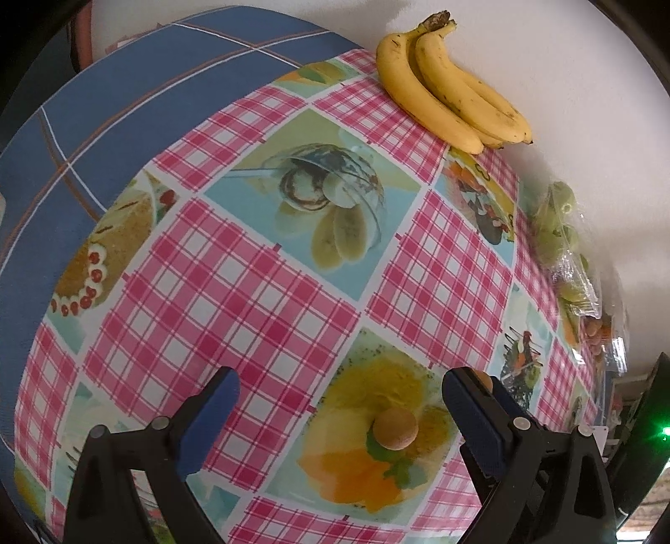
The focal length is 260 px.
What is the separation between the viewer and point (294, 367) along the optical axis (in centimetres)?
13.2

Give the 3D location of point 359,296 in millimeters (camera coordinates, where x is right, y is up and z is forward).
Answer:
(12, -1, 153)

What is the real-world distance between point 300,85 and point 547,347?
385 millimetres

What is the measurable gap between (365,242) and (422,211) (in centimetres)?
6.1

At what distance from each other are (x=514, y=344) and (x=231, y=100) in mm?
330

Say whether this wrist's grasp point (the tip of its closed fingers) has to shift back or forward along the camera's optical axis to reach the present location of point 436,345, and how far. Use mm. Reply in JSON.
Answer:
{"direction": "forward", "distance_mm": 37}

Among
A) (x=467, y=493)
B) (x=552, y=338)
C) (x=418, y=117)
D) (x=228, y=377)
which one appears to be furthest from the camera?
(x=552, y=338)

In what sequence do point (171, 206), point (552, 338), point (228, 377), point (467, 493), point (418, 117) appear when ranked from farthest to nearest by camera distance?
point (552, 338), point (418, 117), point (467, 493), point (171, 206), point (228, 377)

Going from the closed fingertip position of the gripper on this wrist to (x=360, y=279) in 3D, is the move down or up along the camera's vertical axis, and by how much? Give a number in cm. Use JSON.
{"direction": "up", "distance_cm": 4.4}

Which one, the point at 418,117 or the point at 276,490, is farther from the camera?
the point at 418,117

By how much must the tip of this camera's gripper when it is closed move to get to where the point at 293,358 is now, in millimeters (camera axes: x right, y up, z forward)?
(-24, 0, 2)

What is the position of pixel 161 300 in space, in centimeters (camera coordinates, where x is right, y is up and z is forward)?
(-9.4, -0.3, 11.2)

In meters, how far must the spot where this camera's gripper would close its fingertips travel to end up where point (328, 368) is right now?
0.01

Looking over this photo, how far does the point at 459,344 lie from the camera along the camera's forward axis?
176mm

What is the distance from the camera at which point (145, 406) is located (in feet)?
0.32

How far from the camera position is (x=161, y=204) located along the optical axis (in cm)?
12.0

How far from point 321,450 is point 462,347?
0.408ft

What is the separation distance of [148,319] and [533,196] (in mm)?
476

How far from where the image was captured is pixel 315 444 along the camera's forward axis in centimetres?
12.6

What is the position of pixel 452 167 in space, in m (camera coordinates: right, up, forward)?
(0.114, 0.129, 0.219)

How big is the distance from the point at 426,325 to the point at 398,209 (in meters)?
0.09

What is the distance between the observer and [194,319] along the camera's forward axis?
117 mm

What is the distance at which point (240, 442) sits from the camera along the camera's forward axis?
0.368 feet

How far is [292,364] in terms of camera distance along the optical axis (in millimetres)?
132

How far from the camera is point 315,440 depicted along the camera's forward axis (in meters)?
0.13

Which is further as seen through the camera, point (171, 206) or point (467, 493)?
point (467, 493)

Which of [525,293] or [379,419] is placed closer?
[379,419]
